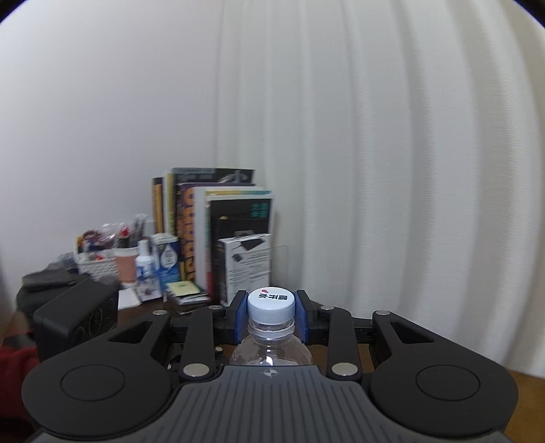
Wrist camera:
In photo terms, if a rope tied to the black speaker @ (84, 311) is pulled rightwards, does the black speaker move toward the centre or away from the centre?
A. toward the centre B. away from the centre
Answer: A
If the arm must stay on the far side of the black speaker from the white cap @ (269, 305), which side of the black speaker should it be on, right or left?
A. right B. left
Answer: B
